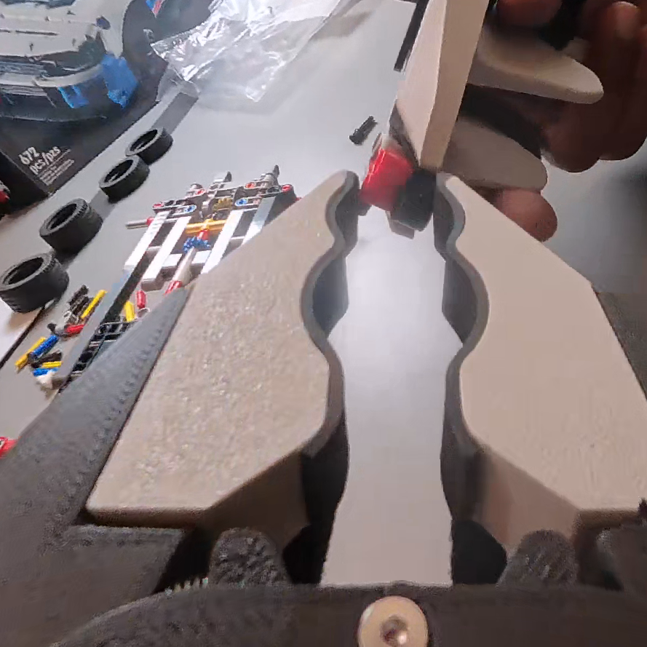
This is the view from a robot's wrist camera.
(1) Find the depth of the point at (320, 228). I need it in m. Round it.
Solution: 0.11 m
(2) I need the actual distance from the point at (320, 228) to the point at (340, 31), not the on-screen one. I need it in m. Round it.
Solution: 0.49 m
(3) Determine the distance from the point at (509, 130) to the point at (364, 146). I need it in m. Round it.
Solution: 0.19 m
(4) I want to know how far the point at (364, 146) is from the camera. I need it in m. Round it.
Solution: 0.38 m
